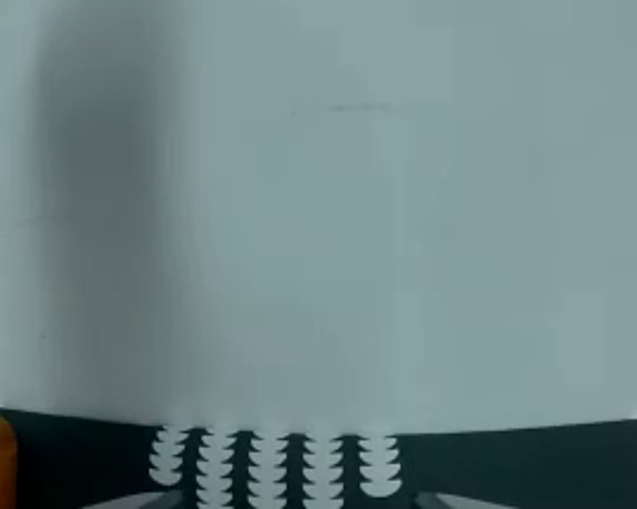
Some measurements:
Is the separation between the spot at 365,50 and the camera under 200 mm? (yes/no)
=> No.
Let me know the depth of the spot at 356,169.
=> 365 mm.
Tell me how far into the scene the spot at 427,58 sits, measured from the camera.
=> 344 mm.
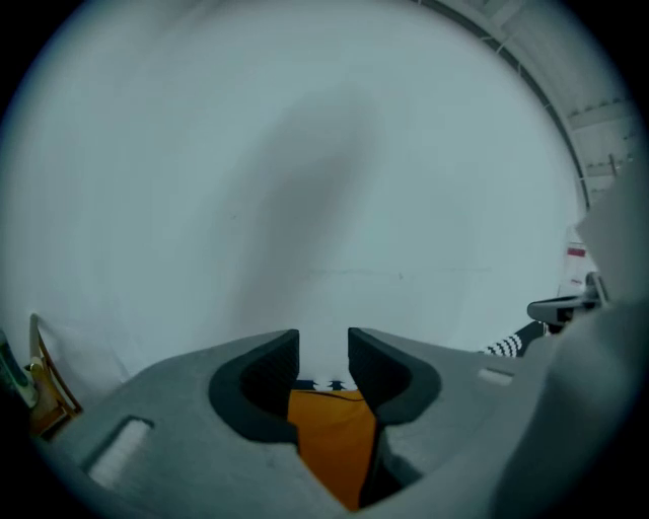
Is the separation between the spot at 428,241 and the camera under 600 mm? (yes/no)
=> Yes.
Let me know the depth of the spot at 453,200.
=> 289 mm.
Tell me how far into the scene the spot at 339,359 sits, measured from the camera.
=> 320 mm.
